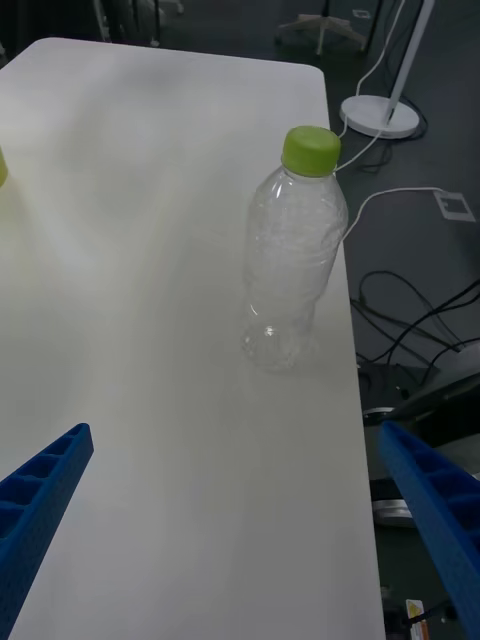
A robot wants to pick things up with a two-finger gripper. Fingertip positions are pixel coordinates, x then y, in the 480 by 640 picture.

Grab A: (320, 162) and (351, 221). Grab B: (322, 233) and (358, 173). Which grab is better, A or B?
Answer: A

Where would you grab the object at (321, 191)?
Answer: [[241, 178], [363, 207]]

